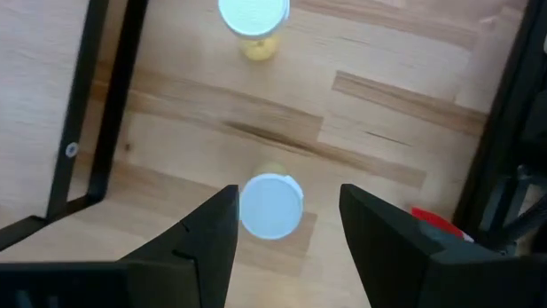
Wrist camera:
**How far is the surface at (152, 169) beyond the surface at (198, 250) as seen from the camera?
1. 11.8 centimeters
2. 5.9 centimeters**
1.

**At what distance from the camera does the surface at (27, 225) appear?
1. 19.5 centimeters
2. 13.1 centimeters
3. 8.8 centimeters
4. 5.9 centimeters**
2.

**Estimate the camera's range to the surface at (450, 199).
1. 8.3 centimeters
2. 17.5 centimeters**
2.

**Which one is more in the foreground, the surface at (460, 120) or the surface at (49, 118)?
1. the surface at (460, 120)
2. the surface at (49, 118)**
2.

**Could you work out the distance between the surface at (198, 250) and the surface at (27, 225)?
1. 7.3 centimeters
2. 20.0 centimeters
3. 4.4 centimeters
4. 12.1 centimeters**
4.

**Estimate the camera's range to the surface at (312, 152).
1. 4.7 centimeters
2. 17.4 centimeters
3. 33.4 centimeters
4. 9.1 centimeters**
2.

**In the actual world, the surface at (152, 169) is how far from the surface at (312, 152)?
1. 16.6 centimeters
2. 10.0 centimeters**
2.

